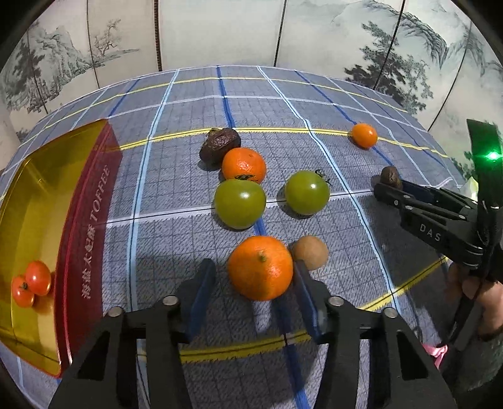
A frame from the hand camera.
**Is it the small tan fruit @ (310, 249) or the tangerine @ (261, 264) that's farther from the camera?**
the small tan fruit

**In the real world, how wide is the tangerine @ (261, 264)?**
~38 millimetres

**How far is the small tan fruit @ (310, 249) to the tangerine @ (261, 264)?**
~39 millimetres

